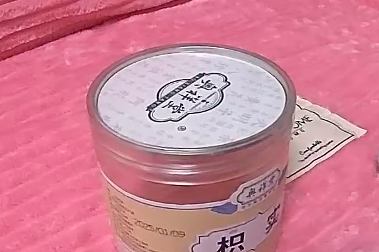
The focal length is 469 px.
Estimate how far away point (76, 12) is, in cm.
42.3
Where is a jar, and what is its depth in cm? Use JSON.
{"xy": [190, 166], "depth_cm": 16.4}
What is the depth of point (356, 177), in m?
0.277
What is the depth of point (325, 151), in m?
0.294
